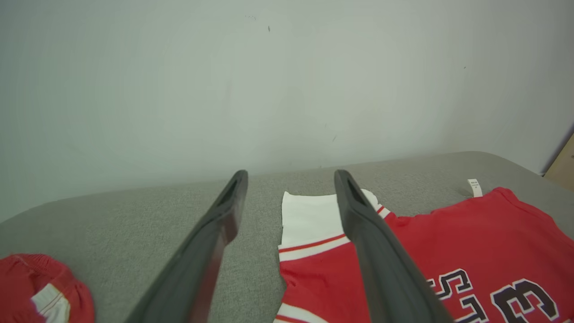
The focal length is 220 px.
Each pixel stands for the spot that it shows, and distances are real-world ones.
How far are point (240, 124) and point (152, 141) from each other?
0.179 m

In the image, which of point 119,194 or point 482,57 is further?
point 482,57

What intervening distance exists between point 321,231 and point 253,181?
0.160 m

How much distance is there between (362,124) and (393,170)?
172 millimetres

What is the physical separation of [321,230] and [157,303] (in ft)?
0.734

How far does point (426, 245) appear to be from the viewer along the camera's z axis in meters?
0.249

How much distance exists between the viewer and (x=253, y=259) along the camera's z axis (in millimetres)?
228

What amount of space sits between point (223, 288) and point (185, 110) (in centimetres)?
34.1

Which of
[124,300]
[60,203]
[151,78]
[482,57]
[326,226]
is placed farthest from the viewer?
[482,57]

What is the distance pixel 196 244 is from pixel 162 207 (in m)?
0.270

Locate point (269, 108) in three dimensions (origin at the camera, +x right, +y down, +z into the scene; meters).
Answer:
(-0.032, -0.101, 0.475)

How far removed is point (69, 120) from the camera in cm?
38.0

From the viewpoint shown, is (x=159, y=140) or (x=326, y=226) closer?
(x=326, y=226)

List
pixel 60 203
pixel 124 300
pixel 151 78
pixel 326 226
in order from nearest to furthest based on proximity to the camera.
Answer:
pixel 124 300 → pixel 326 226 → pixel 60 203 → pixel 151 78

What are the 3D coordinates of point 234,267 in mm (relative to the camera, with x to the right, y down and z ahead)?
(-49, 113, 218)

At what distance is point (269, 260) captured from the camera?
0.746 feet

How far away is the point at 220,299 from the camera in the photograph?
0.190 metres

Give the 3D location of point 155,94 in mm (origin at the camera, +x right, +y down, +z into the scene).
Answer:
(-238, -112, 403)

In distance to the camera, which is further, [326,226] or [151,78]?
[151,78]

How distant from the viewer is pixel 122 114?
401 mm

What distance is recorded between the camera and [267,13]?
39.7 centimetres

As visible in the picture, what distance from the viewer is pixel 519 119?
28.49 inches

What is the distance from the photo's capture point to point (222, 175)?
51.3 centimetres
